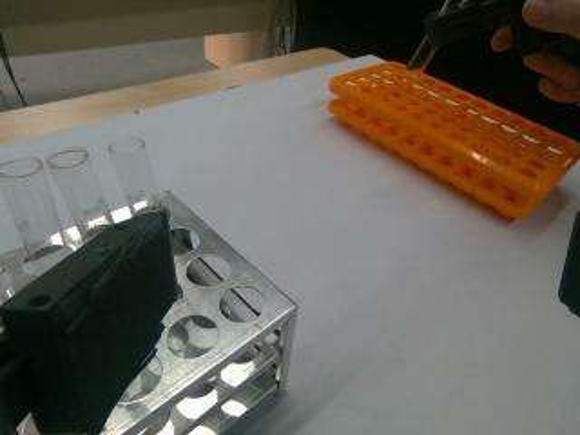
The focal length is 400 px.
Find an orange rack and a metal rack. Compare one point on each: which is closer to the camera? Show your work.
Orange rack: at (459, 136), depth: about 36.7 cm
Metal rack: at (232, 309), depth: about 16.2 cm
Compare the depths: 16.2 < 36.7
Answer: metal rack
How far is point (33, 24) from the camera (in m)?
1.231
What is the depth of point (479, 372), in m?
0.236
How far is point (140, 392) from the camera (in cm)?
13.0
